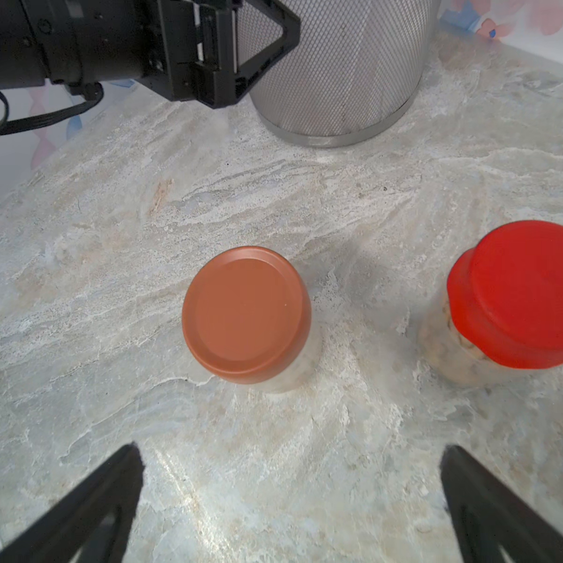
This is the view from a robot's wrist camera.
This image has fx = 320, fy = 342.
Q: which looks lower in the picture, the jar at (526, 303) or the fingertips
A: In the picture, the fingertips appear lower than the jar at (526, 303).
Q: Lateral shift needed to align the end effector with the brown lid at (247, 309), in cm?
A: Approximately 3.2 cm to the left.
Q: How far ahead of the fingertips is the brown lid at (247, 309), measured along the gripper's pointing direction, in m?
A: 0.108 m forward.
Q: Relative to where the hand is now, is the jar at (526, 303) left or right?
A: That's right.
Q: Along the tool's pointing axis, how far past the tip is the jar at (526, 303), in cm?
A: The jar at (526, 303): 7.1 cm.
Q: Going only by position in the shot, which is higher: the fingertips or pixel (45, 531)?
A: The fingertips are higher in the shot.
